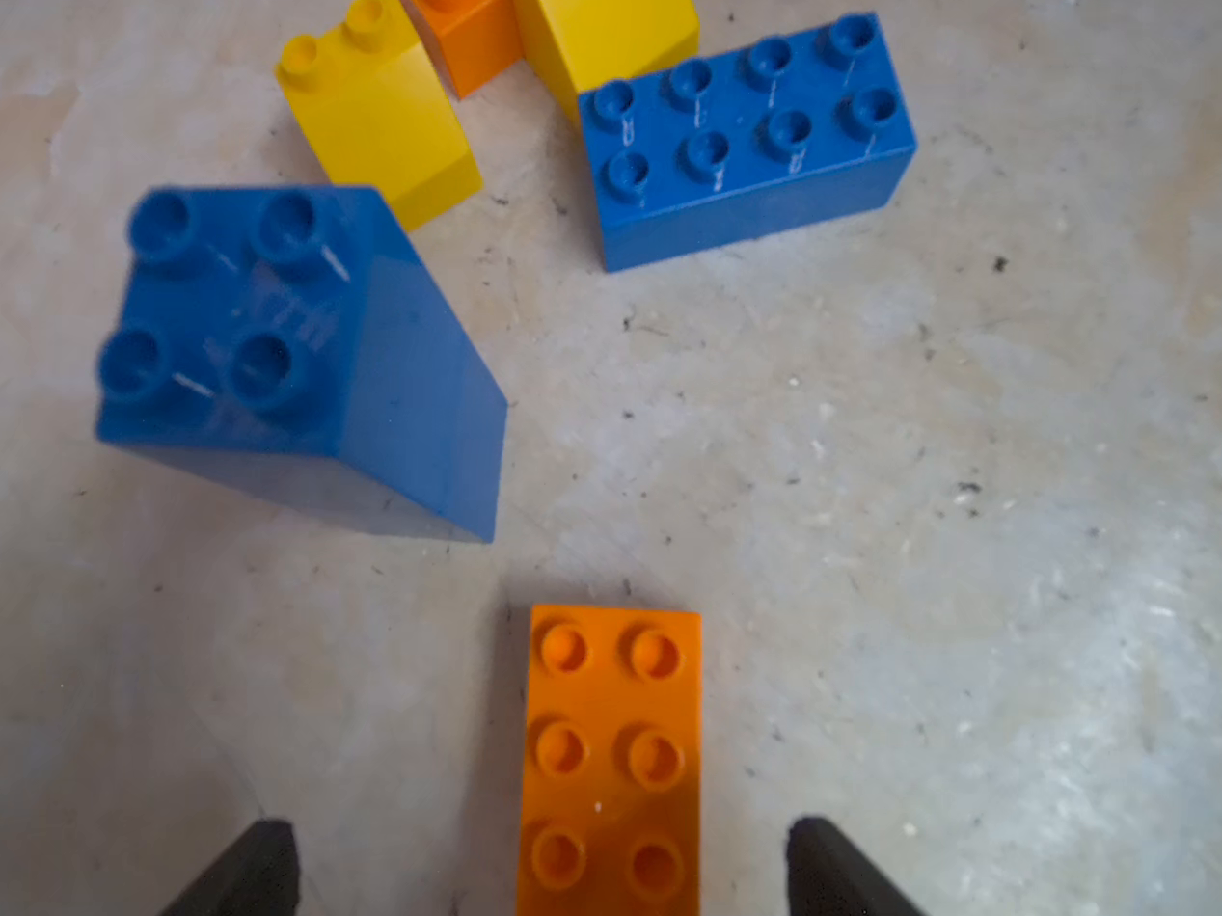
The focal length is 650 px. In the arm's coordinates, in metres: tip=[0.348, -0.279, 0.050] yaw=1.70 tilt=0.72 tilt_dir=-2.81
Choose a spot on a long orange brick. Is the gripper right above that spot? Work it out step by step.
Long orange brick: at (609, 816)
Going straight down, the gripper lands at: (555, 817)
Error right in the image ≈ 0.010 m
Error up in the image ≈ 0.000 m
Image right, in the arm's axes = (cos(yaw), sin(yaw)) = (cos(1.70), sin(1.70)) = (-0.129, 0.992)
Image up, in the arm's axes = (-sin(yaw), cos(yaw)) = (-0.992, -0.129)
Move = error right · image right + error up · image up = 0.010 · (-0.129, 0.992) + 0.000 · (-0.992, -0.129) = (-0.001, 0.010) m
Goal = tip + move = (0.348, -0.279) + (-0.001, 0.010) = (0.347, -0.269) m
Distance to move = √((-0.001)² + 0.010²) = 0.010 m
Lined up (within 0.02 m)? 0.010 < 0.02, so yes
